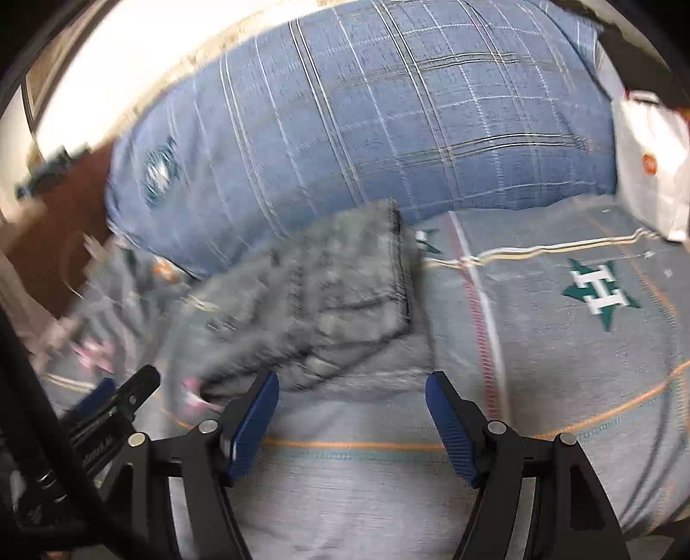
Determine whether the spot at pixel (554, 219) is positioned at a distance of less than 7 in from the camera. Yes or no?
no

what depth is the spot at pixel (350, 117) at
Give it in inches. Roughly is fine.
13 in

At what distance from the camera does the spot at pixel (174, 178) appear (inches)? Roughly is fine.
16 in

the depth at the spot at pixel (382, 157) (inches)? Roughly is fine.
14 in

how far the spot at pixel (174, 178) from the spot at pixel (382, 157)
Give it in inches. Roughly is fine.
16 in

Depth comparison between the spot at pixel (333, 237) and the spot at pixel (291, 384): which is farther?
the spot at pixel (333, 237)

Depth estimate for the spot at pixel (515, 330), please. Give it in inches. Roughly is fine.
8 in

